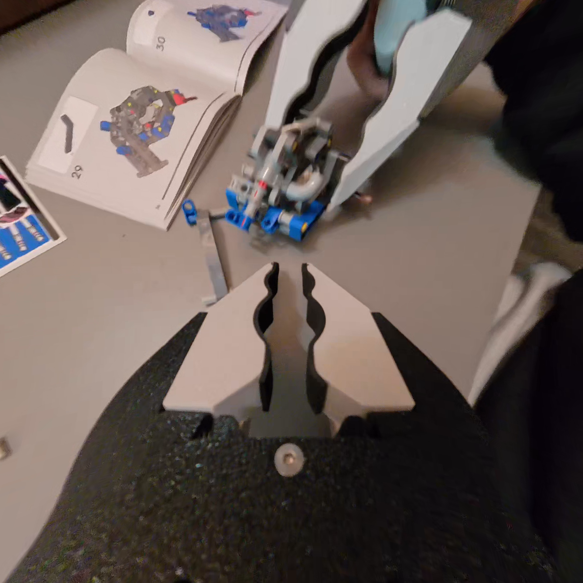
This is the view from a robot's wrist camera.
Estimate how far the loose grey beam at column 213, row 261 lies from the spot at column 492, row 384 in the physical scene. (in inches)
approx 9in

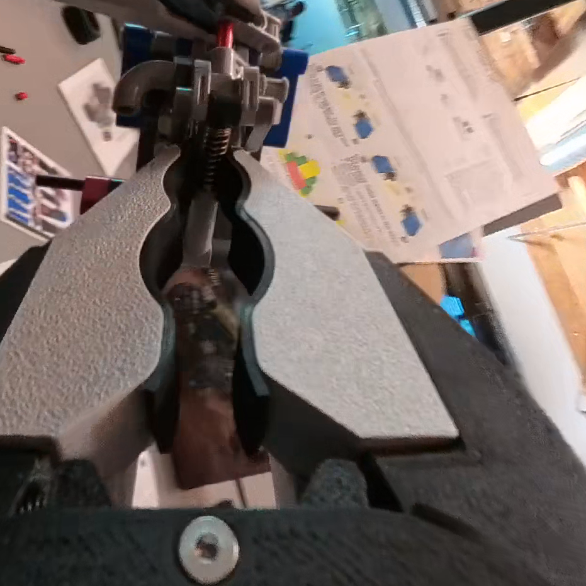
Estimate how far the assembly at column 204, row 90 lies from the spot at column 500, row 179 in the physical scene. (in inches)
approx 26in

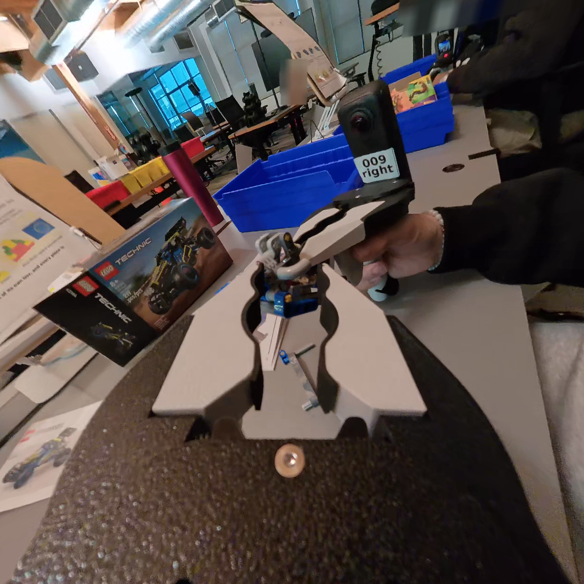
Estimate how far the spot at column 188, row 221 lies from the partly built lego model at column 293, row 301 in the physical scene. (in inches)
approx 13in

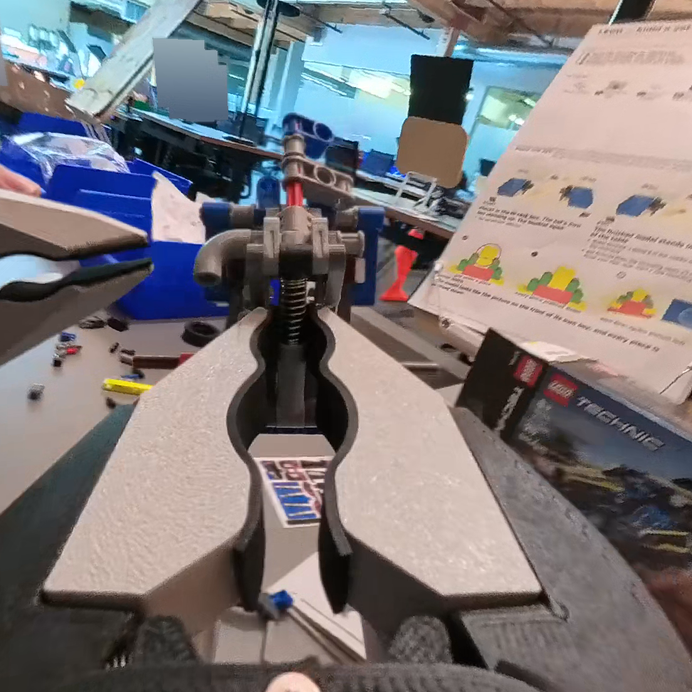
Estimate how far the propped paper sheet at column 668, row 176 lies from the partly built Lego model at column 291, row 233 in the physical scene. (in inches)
approx 21in

